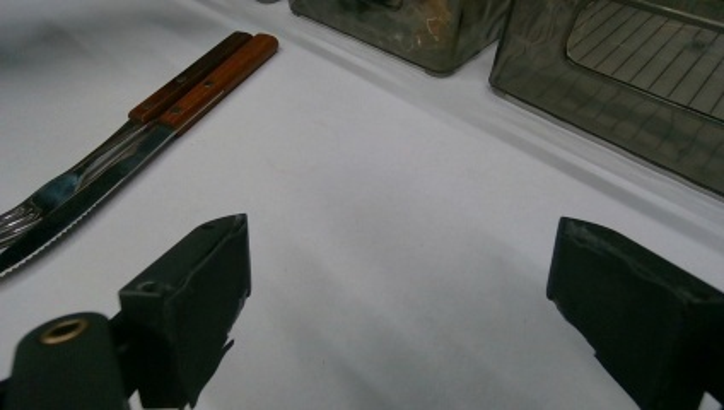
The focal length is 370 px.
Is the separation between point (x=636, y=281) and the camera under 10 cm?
yep

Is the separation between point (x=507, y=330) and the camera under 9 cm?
nope

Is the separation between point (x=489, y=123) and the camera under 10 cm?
nope

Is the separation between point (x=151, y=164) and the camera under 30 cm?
yep

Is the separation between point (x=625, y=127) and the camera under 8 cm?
nope

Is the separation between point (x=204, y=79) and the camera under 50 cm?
yep

